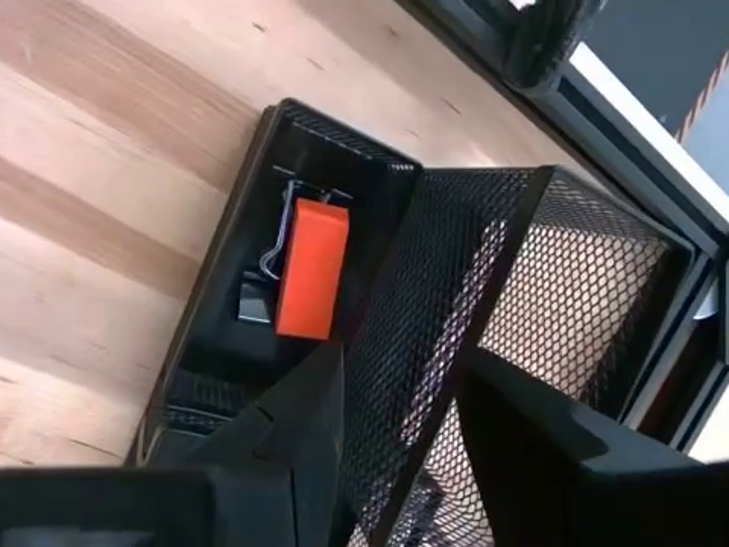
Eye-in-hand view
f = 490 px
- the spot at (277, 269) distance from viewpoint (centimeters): 18
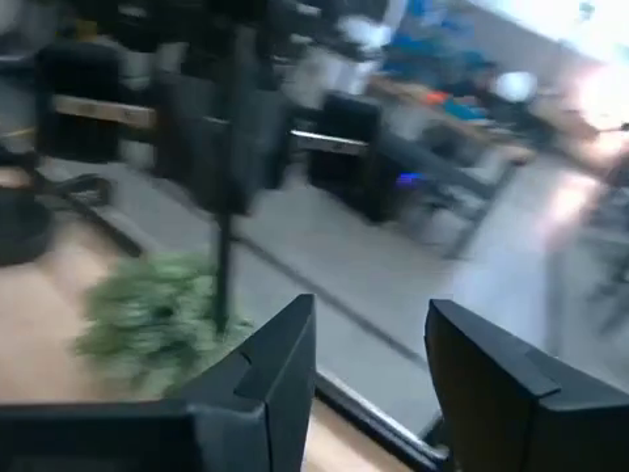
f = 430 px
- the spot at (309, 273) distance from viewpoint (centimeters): 222
